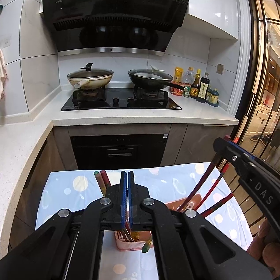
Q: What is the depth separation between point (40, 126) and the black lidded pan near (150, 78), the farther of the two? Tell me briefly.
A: Approximately 25.7 cm.
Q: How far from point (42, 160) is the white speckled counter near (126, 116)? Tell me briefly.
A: 47.1 cm
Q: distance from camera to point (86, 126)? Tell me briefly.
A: 66.9 cm or so.
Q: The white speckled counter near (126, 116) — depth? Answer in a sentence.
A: I'd say 68.3 cm.
